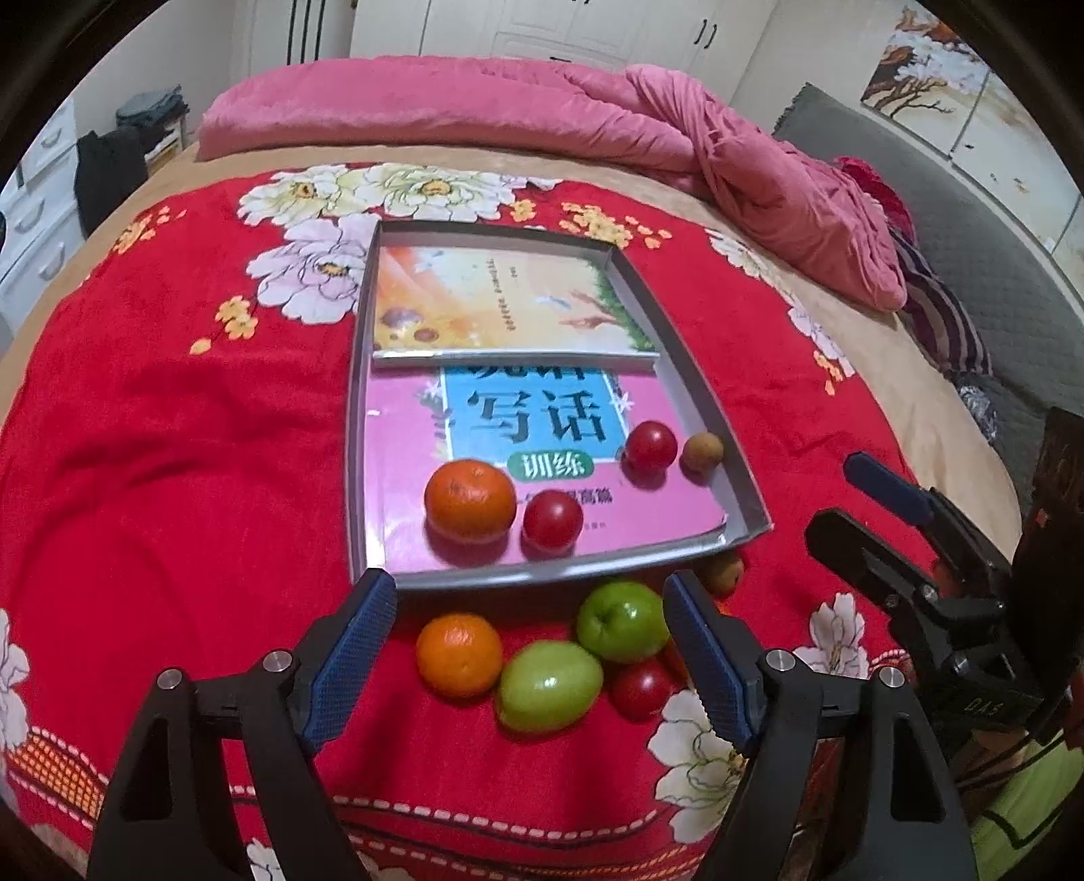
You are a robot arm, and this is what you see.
Input: What's the minimum gripper opening that fits around the small red tomato at [551, 515], in cm? Digits only.
Output: 2.8
Input: how far is the small red tomato at [551, 515] from the red floral blanket at [175, 506] in real life
Use cm. Digits only.
Output: 20.8
Input: Depth comparison between the grey tray and the red floral blanket: which is farther?
Output: grey tray
Input: From where this photo was taken, how far away is the pink quilt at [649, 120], in cm? Digits only.
Output: 57.6
